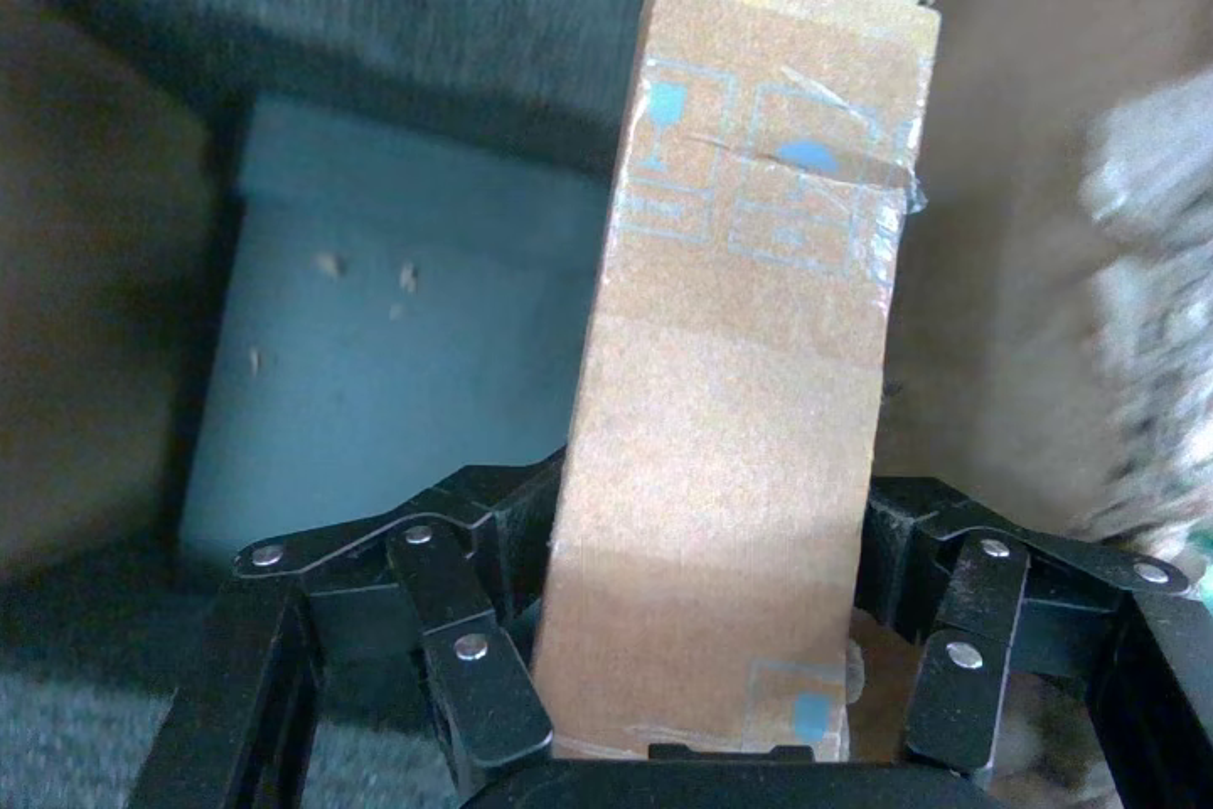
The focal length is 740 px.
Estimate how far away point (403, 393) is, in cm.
34.2
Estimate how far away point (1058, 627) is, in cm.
10.4
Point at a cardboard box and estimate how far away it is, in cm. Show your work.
Location: (728, 388)
Opposite edges: (584, 358), (878, 396)
Apparent size = sqrt((878 - 584)**2 + (396 - 358)**2) = 296 px
Actual size ~ 4.9 cm
Distance from the camera = focal length * actual size / apparent size = 740 * 4.9 / 296 = 12.3 cm
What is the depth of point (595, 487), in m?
0.120
